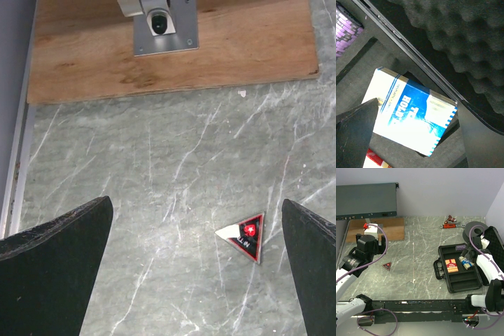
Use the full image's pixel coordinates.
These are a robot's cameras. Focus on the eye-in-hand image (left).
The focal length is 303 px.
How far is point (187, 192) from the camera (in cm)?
41.3
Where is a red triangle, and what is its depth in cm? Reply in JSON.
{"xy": [245, 237], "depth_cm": 38.5}
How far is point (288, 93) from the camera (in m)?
0.432
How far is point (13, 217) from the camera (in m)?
0.446
